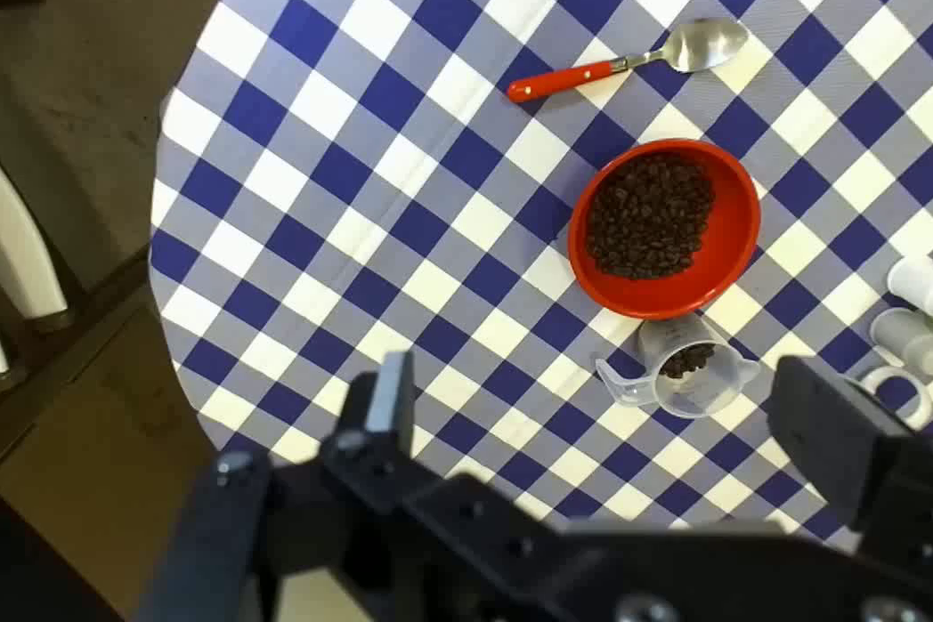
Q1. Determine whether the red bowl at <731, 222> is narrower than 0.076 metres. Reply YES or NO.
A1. NO.

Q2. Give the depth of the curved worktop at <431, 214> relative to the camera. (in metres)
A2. 0.604 metres.

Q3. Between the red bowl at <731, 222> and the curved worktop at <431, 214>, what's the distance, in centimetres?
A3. 27.4 centimetres.

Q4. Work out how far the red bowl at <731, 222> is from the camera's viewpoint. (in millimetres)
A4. 596 millimetres.

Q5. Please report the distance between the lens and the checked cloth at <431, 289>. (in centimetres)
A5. 63.6 centimetres.

